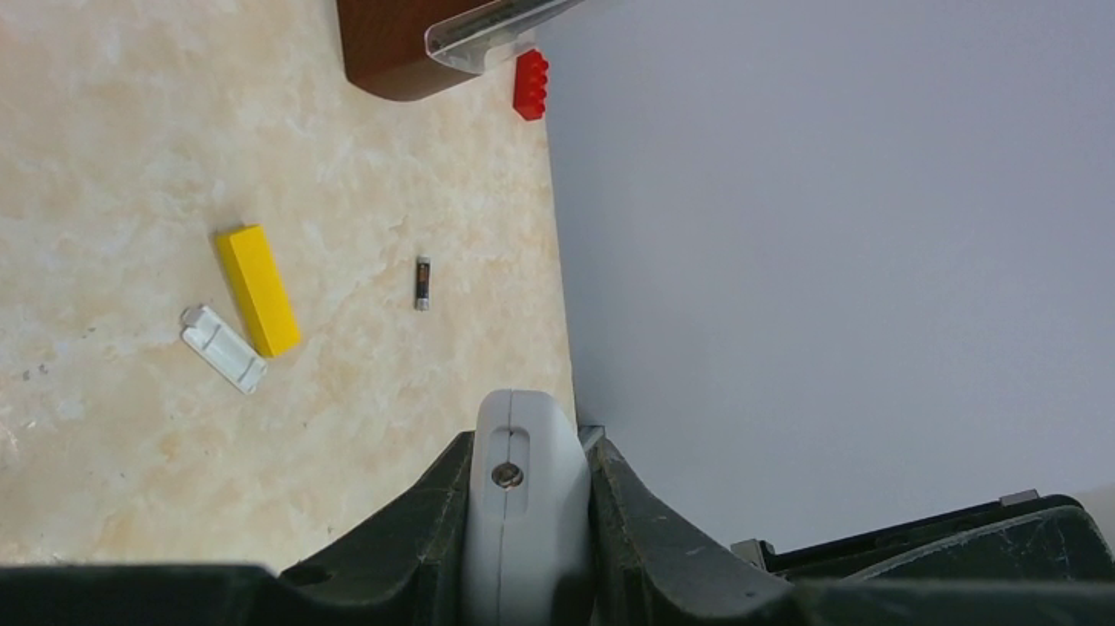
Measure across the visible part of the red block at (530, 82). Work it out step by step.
Physical size ≈ 6.9 cm
Opposite edges: (528, 120), (533, 51)
Apparent size = √((533 − 528)² + (120 − 51)²) = 69 px
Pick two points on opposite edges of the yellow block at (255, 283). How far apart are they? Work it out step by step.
Physical size ≈ 7.6 cm
Opposite edges: (237, 230), (281, 354)
Apparent size = √((281 − 237)² + (354 − 230)²) = 132 px
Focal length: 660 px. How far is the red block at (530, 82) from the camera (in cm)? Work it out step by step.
Depth = focal length × physical size / apparent size = 660 × 6.9 / 69 = 66.0 cm
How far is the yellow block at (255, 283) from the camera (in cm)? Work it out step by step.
Depth = focal length × physical size / apparent size = 660 × 7.6 / 132 = 38.0 cm
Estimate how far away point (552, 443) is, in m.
0.11
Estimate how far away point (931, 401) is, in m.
0.71
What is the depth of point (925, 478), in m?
0.73
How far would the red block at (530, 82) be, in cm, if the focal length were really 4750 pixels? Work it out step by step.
Depth = focal length × physical size / apparent size = 4750 × 6.9 / 69 = 475.0 cm
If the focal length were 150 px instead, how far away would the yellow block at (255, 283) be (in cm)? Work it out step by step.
Depth = focal length × physical size / apparent size = 150 × 7.6 / 132 = 8.6 cm
